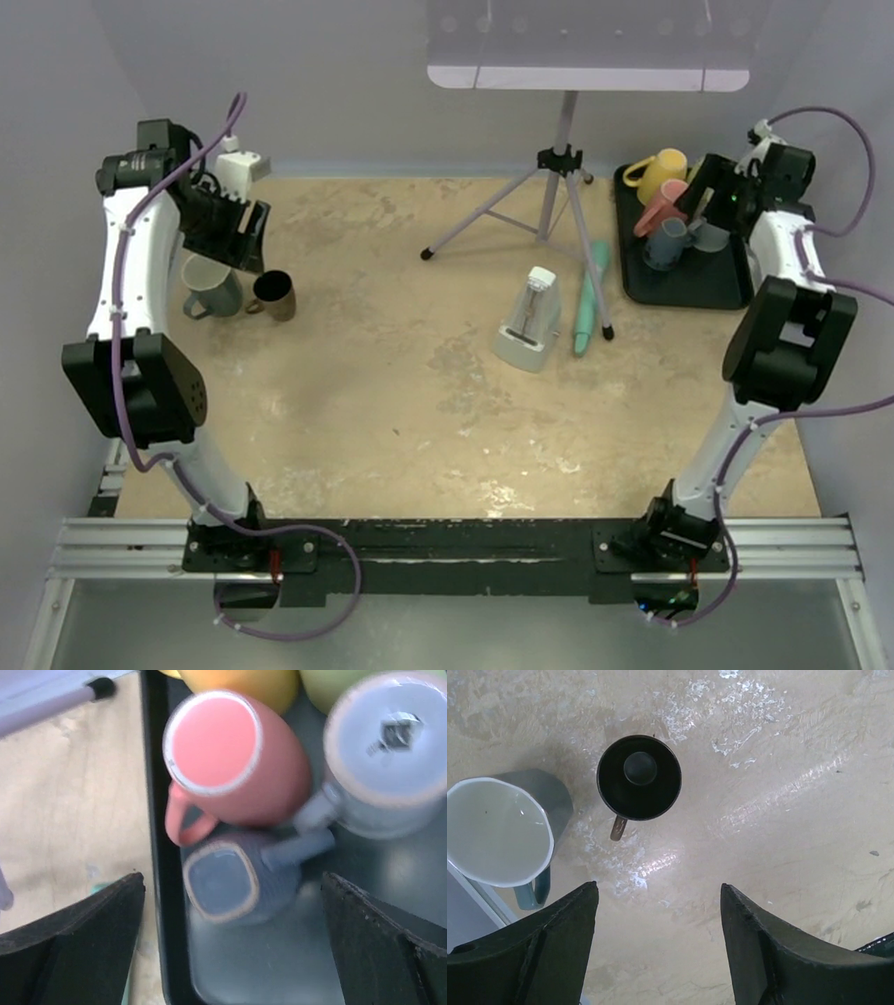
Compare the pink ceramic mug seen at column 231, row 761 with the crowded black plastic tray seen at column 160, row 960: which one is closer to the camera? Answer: The pink ceramic mug is in front.
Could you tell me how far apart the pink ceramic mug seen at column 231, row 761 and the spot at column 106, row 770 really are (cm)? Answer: Looks like 19.5cm.
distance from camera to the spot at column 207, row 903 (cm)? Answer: Roughly 19.9cm from the viewpoint.
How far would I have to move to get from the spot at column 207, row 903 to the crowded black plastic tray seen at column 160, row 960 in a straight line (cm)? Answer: That's roughly 11.2cm.
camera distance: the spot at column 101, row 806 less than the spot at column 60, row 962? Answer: no
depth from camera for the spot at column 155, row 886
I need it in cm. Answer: That's 28.4cm.
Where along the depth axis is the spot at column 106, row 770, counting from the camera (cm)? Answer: 33.4cm from the camera.
